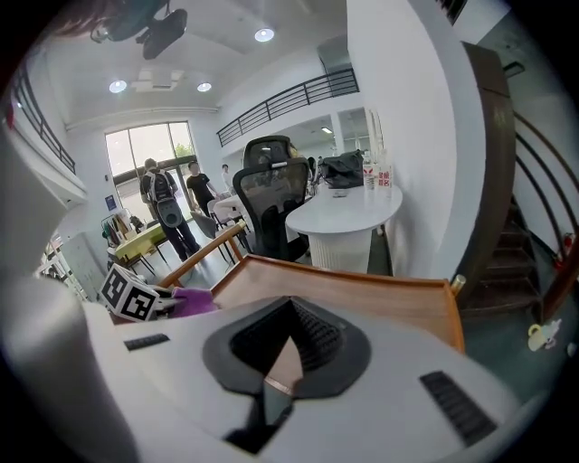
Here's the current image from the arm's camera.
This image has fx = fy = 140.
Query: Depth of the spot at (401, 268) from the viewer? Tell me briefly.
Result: Close to 68.7 centimeters.
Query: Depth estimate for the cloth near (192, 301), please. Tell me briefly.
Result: Estimated at 28.7 centimeters.
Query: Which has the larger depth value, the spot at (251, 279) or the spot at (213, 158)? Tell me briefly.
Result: The farther one is the spot at (213, 158).
